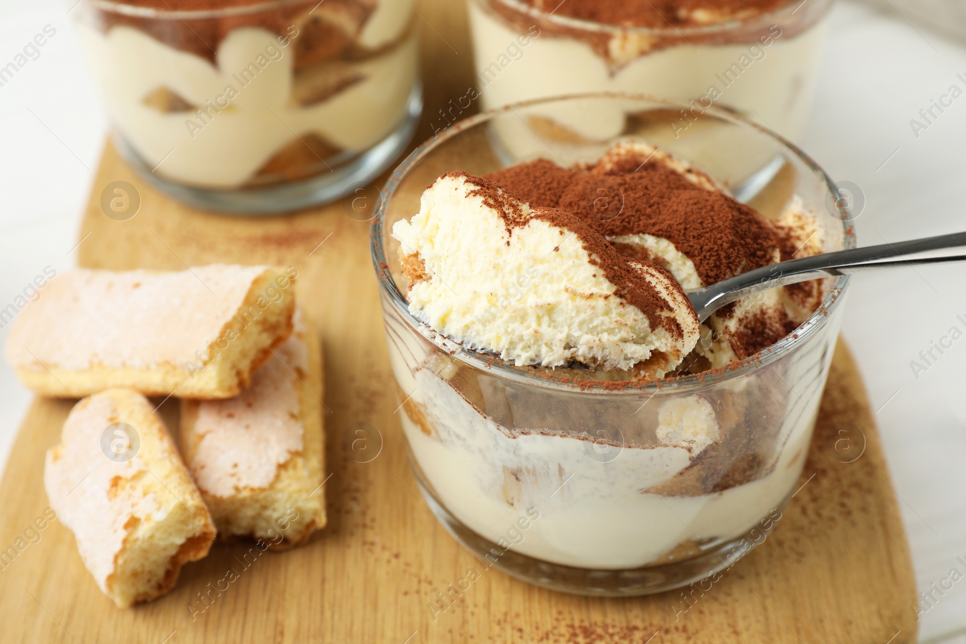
> Which one is more in the foreground, the glass rim at [574, 381] or the spot at [680, 59]?
the glass rim at [574, 381]
> Please report the distance between the lens and the ladyfinger cookie at [152, 331].
29.8cm
> What depth would a depth sensor at the camera report for the glass dessert cup at [599, 430]?
22.9cm
> Figure out the depth difference between the spot at [262, 414] and the closer tiramisu dessert at [600, 343]
6.3cm
> i need the depth for the spot at [585, 315]
22.9cm
> Depth reading at the spot at [686, 472]?
23.7cm
